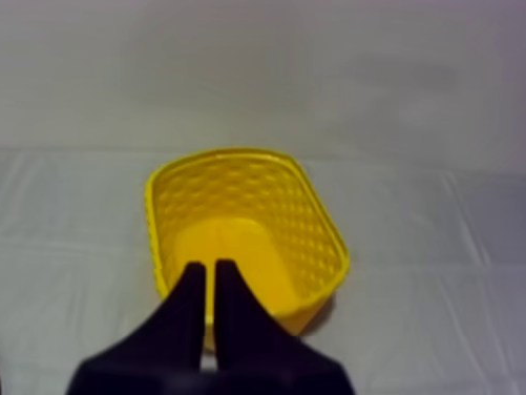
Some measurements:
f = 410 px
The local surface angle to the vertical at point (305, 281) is 18 deg.
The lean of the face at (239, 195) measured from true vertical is 14 deg.
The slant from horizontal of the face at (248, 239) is 3 deg.
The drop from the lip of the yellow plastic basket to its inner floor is 102 mm.
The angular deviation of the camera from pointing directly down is 44 deg.
